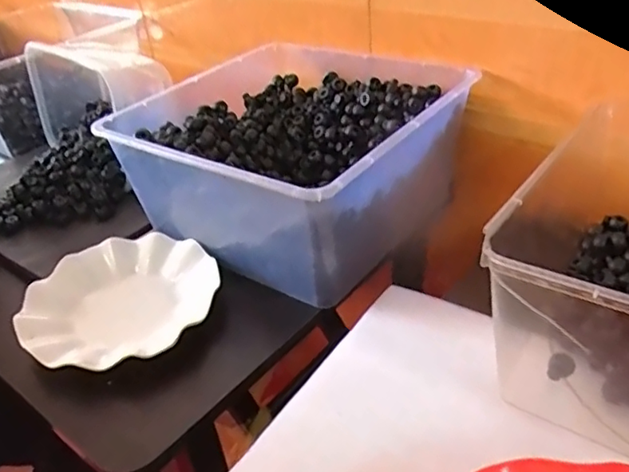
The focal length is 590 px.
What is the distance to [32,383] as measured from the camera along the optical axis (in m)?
0.504

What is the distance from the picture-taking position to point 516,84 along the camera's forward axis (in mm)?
613

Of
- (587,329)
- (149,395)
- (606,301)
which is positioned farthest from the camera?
(149,395)

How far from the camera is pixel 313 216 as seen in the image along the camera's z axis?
0.486 m

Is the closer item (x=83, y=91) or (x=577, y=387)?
(x=577, y=387)

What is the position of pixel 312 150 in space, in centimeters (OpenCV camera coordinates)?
(-0.2, -9.7, 66.8)

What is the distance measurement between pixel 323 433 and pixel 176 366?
0.565 feet

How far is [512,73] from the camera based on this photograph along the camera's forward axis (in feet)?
2.010

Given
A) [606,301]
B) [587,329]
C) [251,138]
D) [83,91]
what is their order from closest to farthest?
[606,301], [587,329], [251,138], [83,91]

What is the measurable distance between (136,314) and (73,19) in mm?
813

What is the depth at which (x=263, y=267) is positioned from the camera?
0.571 m

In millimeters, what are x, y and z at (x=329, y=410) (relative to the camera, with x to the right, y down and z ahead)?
(11, 127, 430)

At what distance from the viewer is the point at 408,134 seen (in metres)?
0.526

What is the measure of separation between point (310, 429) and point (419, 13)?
0.464m

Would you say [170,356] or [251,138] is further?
[251,138]

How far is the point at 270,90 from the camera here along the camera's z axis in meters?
0.774

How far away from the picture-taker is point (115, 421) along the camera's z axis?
53.4cm

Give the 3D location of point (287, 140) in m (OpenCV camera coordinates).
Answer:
(-0.031, -0.111, 0.688)

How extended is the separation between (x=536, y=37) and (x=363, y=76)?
0.668 feet

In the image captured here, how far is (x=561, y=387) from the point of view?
16.72 inches

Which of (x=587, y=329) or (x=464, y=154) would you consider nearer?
(x=587, y=329)

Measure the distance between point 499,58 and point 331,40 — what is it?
9.21 inches

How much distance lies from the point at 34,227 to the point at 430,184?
466 mm
